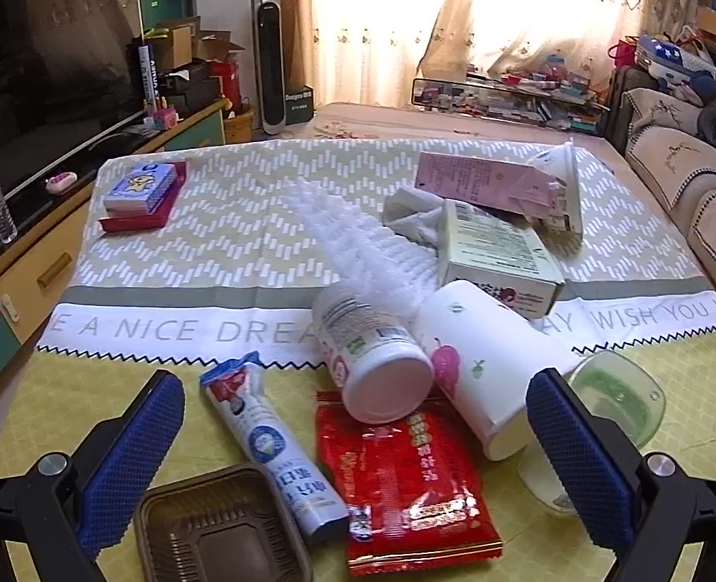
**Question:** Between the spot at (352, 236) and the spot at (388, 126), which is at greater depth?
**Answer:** the spot at (388, 126)

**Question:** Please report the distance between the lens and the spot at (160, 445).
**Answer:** 9cm

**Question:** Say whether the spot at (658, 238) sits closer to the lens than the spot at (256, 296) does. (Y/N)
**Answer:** N

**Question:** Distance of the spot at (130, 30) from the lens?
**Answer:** 143cm

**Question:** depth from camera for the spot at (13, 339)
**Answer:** 95cm

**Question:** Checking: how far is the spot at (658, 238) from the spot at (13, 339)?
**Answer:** 149cm

